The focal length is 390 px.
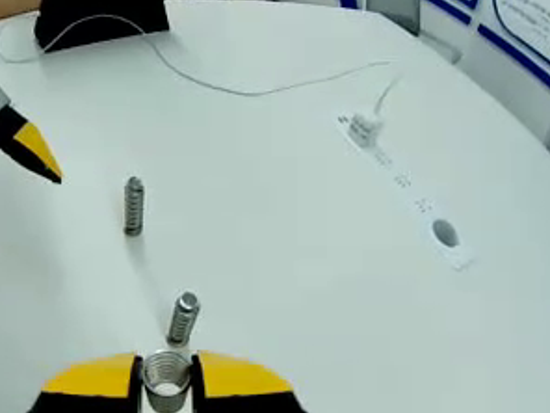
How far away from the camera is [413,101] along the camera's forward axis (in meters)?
0.664

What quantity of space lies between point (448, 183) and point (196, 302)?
41.7 cm

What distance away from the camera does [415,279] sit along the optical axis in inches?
14.62

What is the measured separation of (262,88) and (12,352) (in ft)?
1.497

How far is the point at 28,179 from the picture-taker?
31.3 cm

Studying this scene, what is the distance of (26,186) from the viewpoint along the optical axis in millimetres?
307

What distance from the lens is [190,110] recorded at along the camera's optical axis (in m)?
0.456

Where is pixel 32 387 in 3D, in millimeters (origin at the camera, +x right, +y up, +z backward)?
(-148, -125, -200)

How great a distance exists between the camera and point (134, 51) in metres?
0.532

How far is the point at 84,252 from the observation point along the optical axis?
0.935ft

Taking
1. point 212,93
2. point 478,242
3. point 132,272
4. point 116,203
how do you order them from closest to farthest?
point 132,272
point 116,203
point 478,242
point 212,93

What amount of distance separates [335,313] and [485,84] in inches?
81.19

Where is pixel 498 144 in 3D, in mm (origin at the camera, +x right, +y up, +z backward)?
(448, 104, -672)

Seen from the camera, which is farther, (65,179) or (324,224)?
(324,224)

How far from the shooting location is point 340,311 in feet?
1.055

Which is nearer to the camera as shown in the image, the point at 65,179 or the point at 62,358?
the point at 62,358

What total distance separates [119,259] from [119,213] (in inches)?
1.95

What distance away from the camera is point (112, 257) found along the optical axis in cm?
29.1

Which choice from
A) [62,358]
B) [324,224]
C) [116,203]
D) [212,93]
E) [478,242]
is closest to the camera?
[62,358]

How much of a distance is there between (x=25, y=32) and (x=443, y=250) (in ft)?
2.280

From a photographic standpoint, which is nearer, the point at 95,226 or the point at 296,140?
the point at 95,226

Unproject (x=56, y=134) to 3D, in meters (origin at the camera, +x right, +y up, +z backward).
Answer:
(-0.230, 0.075, -0.364)

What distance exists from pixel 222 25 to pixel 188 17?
6.8 centimetres
